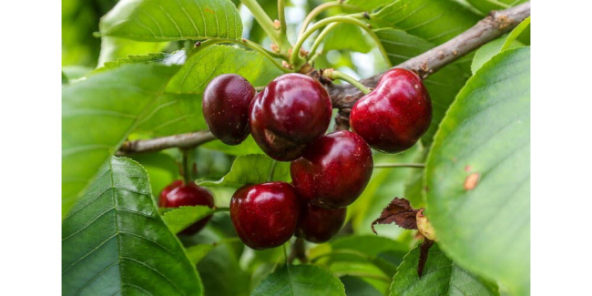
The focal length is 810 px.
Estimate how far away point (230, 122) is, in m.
0.239
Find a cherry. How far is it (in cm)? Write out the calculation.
Location: (290, 116)
Opposite edges: (263, 150), (316, 80)
Apparent span = √((316 - 263)² + (150 - 80)²) = 88 px
Actual span ≈ 2.4 cm
Distance from the camera = focal length × actual span / apparent span = 810 × 2.4 / 88 = 22.1 cm
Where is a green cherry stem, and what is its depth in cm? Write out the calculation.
Location: (336, 20)
Opposite edges: (298, 37), (375, 35)
Apparent span = √((375 - 298)² + (37 - 35)²) = 77 px
Actual span ≈ 2.5 cm
Distance from the camera = focal length × actual span / apparent span = 810 × 2.5 / 77 = 26.3 cm
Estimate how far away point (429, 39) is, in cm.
29.9
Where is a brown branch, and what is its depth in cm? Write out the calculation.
Location: (166, 143)
Opposite edges: (117, 151), (214, 137)
Apparent span = √((214 - 117)² + (151 - 137)²) = 98 px
Actual span ≈ 3.7 cm
Distance from the camera = focal length × actual span / apparent span = 810 × 3.7 / 98 = 30.6 cm
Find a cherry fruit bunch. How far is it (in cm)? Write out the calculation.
Location: (306, 150)
Opposite edges: (160, 205), (428, 99)
Apparent span = √((428 - 160)² + (205 - 99)²) = 288 px
Actual span ≈ 8.2 cm
Distance from the camera = focal length × actual span / apparent span = 810 × 8.2 / 288 = 23.1 cm
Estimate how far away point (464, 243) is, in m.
0.192
